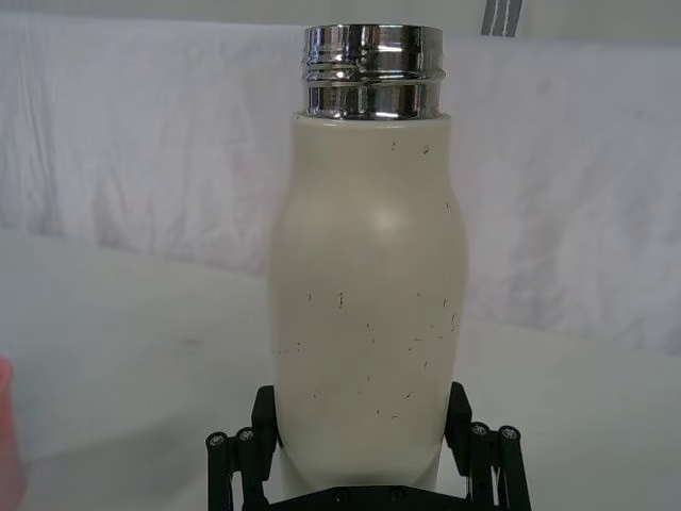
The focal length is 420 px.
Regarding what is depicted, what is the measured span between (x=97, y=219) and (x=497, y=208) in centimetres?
61.1

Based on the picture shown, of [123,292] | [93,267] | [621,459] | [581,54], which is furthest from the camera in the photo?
[93,267]

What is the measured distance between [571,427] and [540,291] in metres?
0.230

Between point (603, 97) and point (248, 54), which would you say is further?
point (248, 54)

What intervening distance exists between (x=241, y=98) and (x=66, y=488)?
463 millimetres

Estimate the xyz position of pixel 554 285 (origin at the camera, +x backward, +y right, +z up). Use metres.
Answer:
(-0.531, 0.268, -0.030)

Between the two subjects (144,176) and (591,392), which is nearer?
(591,392)

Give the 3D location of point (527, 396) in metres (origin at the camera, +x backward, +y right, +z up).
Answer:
(-0.375, 0.165, -0.121)

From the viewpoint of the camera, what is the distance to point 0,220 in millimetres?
725

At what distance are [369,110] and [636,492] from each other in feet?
1.082

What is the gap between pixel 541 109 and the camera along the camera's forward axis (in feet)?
1.536

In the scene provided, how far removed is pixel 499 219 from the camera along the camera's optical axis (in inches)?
20.46

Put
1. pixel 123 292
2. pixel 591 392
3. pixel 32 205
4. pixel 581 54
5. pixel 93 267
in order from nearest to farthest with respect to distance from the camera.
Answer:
1. pixel 591 392
2. pixel 581 54
3. pixel 123 292
4. pixel 93 267
5. pixel 32 205

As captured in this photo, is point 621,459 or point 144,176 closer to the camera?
point 621,459

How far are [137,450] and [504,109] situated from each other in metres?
0.485

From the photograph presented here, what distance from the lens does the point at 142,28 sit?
0.555m

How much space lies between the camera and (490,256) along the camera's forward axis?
0.538m

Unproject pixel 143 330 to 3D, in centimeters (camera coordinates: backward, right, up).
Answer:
(-42.4, -20.4, -6.9)

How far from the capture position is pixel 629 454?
1.041ft

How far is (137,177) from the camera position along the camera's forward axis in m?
0.631

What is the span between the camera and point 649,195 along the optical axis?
0.471 metres

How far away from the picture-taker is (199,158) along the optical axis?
1.950 feet

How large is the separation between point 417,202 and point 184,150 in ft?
1.853
